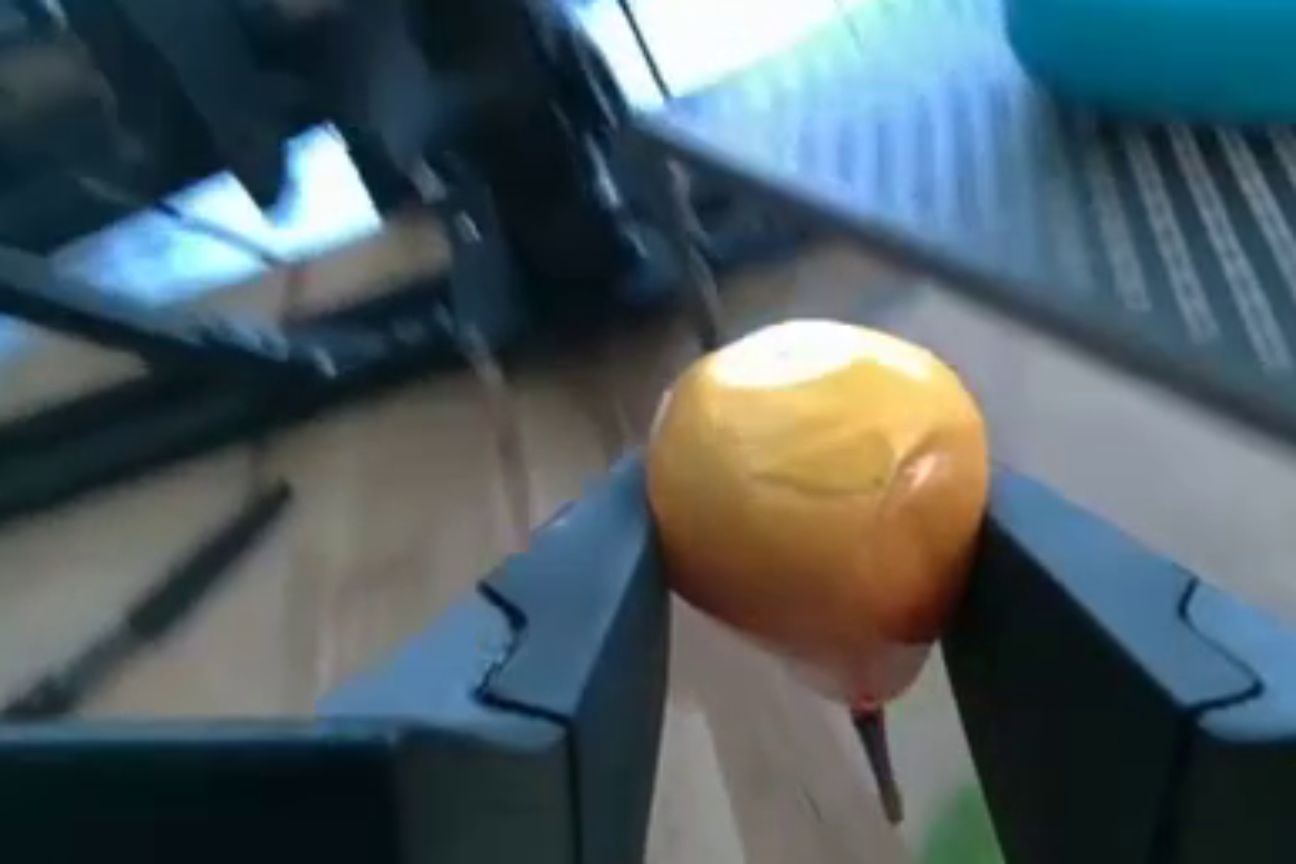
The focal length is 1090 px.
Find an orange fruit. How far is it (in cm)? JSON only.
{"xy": [818, 433], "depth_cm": 8.7}
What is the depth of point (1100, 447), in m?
0.385
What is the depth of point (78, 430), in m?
0.531
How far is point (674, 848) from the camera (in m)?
0.304
